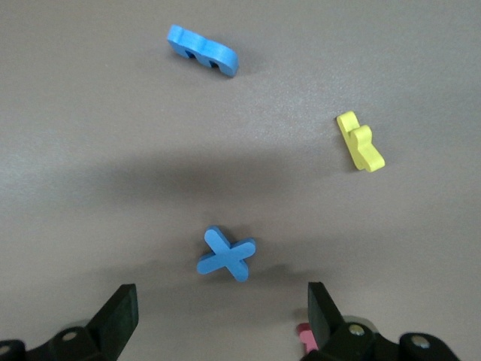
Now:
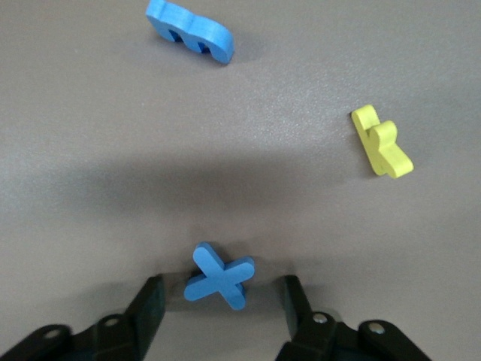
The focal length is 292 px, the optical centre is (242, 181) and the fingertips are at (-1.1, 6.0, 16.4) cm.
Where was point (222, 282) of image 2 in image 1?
[229, 259]
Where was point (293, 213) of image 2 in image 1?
[288, 201]
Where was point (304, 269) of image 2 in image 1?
[297, 248]
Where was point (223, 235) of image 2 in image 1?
[229, 219]
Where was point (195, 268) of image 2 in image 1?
[206, 247]
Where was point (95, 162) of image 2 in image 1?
[122, 158]
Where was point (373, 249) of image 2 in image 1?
[355, 231]
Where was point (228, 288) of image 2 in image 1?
[233, 263]
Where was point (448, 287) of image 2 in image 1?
[418, 263]
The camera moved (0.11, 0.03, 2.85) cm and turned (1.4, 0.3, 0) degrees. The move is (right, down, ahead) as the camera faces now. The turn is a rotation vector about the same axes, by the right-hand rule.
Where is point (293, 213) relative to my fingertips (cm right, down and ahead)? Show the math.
In image 1: (288, 201)
Lens distortion: small
With the camera's turn undone = (288, 201) rotated by (-1.4, -0.3, 0) degrees = (287, 208)
Disparity in x = 287 - 293 = -6 px, too small to triangulate
Depth by eye ~ 14.7 cm
Right of the camera = (x - centre x) * depth / focal length = (293 - 242) * 14.7 / 292 = 2.6 cm
Down from the camera = (y - centre y) * depth / focal length = (213 - 181) * 14.7 / 292 = 1.6 cm
Offset = (right, down, depth) - fingertips = (2.6, 1.6, 14.7) - (-1.1, 6.0, 16.4) = (3.7, -4.4, -1.7) cm
Between the fingers? no
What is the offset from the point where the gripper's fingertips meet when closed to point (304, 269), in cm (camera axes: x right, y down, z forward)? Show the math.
In image 1: (297, 248)
Lens distortion: small
With the camera's turn undone = (297, 248) rotated by (-1.4, -0.3, 0) degrees = (296, 255)
Disparity in y = 255 - 269 = -14 px
Pixels from centre = 255 - 181 = 74 px
Depth = (focal length * move down - pixels from centre * move ahead) / disparity = (292 * 0.03 - 74 * 2.85) / (-14) = (8.76 - 210.9) / (-14) = -202.14 / (-14) = 14.4 cm
Right of the camera = (x - centre x) * depth / focal length = (304 - 242) * 14.4 / 292 = 3.1 cm
Down from the camera = (y - centre y) * depth / focal length = (269 - 181) * 14.4 / 292 = 4.3 cm
Offset = (right, down, depth) - fingertips = (3.1, 4.3, 14.4) - (-1.1, 6.0, 16.4) = (4.2, -1.7, -2.0) cm
Between the fingers? maybe
